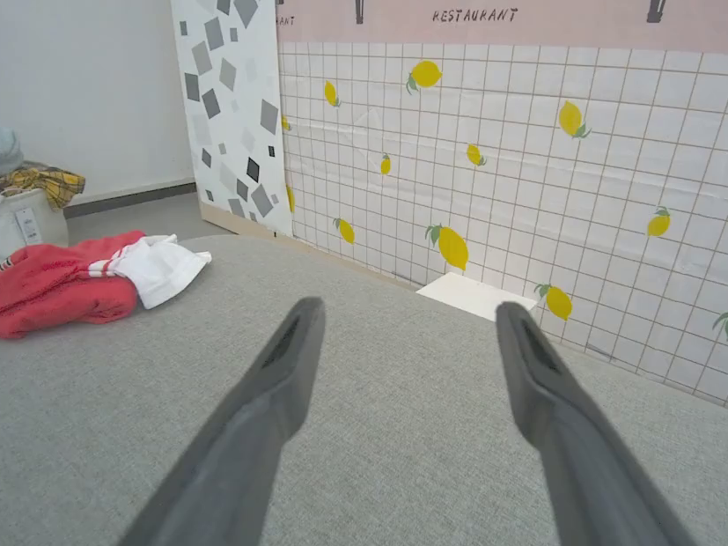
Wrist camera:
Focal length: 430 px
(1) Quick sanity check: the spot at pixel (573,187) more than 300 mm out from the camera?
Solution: yes
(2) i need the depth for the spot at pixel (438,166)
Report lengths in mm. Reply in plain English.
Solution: It's about 949 mm away.
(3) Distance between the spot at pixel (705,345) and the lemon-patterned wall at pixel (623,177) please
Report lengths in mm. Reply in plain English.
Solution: That's roughly 323 mm.
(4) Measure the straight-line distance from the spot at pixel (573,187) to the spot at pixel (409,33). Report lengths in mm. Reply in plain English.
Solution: Approximately 463 mm.
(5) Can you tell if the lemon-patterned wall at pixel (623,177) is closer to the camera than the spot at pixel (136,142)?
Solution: yes
